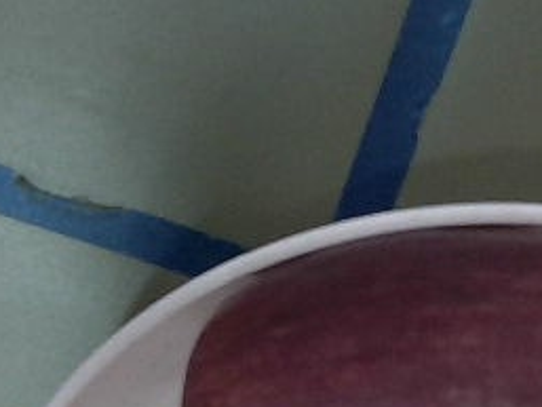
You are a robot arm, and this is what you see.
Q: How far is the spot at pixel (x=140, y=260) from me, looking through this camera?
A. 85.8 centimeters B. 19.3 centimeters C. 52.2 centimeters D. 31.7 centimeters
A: B
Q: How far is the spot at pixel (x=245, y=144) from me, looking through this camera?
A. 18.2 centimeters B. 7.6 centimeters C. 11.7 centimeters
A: A
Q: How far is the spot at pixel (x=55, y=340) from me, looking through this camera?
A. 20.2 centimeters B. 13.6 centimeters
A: A
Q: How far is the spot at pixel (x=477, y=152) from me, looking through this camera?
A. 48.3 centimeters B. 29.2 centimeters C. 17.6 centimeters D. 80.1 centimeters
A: C
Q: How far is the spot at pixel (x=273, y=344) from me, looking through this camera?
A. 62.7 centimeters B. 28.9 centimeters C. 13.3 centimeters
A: C
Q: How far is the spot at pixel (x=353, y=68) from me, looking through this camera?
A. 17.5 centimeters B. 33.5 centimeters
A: A
